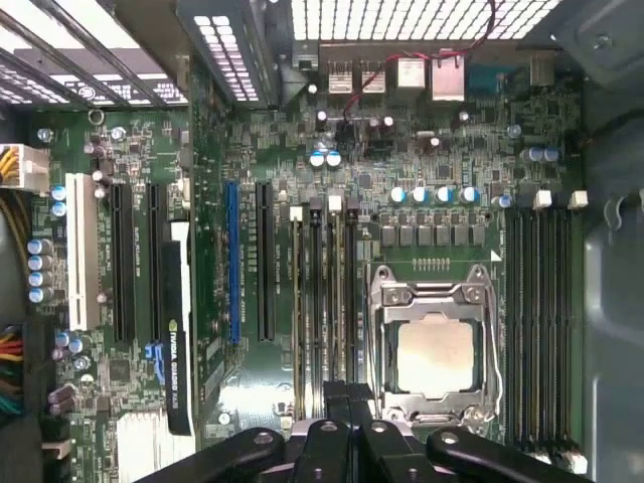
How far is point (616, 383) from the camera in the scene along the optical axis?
0.698ft

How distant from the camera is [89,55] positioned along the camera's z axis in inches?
6.43

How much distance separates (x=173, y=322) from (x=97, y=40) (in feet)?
0.371

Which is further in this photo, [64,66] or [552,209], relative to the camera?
[552,209]

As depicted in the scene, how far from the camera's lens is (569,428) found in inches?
9.12

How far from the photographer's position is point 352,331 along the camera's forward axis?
23.1 centimetres

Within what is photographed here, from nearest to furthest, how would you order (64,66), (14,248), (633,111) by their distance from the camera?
(64,66), (633,111), (14,248)

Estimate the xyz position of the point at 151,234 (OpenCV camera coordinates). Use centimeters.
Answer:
(-9.4, -0.7, 22.2)

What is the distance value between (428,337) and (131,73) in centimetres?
20.2

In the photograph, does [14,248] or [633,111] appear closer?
[633,111]

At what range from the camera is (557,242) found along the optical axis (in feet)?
0.757

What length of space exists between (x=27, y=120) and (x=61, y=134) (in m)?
0.020

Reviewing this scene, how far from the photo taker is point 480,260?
0.232 metres

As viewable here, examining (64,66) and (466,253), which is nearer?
(64,66)

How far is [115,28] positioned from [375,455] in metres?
0.163

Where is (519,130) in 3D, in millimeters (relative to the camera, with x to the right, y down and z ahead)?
(115, -68, 229)

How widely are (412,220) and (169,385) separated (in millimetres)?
152

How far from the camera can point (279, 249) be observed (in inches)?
9.06

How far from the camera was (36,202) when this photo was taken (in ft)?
0.742

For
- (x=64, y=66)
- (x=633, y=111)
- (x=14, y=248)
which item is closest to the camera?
(x=64, y=66)

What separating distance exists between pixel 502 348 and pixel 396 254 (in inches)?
3.32

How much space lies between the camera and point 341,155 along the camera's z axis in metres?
0.230

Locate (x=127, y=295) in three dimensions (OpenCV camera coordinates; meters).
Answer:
(-0.109, 0.027, 0.224)
